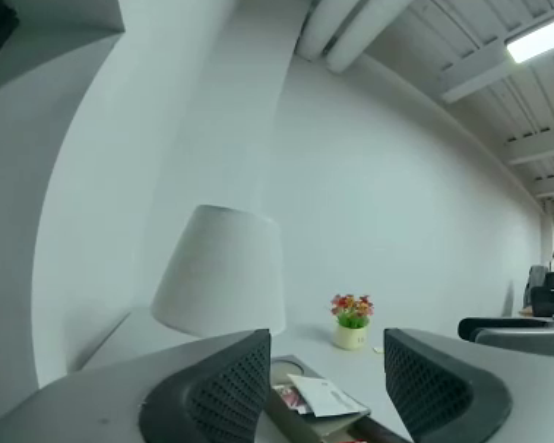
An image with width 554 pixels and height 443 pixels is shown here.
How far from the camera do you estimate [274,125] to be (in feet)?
4.035

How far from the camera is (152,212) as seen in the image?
842 millimetres

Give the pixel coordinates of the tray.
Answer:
[313, 434]

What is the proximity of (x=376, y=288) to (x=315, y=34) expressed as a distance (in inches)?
68.15

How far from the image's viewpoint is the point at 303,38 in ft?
3.986

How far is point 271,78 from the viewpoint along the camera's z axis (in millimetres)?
1049

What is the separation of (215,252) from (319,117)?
51.04 inches

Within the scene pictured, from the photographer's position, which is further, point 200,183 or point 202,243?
point 200,183

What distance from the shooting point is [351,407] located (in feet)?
0.973

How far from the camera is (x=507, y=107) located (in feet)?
5.166

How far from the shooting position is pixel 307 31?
3.784 feet

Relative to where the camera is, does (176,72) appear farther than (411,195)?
No

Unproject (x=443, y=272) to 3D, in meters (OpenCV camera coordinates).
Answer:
(1.403, 0.457, 1.522)

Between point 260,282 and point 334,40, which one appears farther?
point 334,40

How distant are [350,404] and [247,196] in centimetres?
81.9

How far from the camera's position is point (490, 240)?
1.807 m

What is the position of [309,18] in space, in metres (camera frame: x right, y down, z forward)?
(0.155, -1.363, 1.143)

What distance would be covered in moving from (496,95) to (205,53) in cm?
297.2
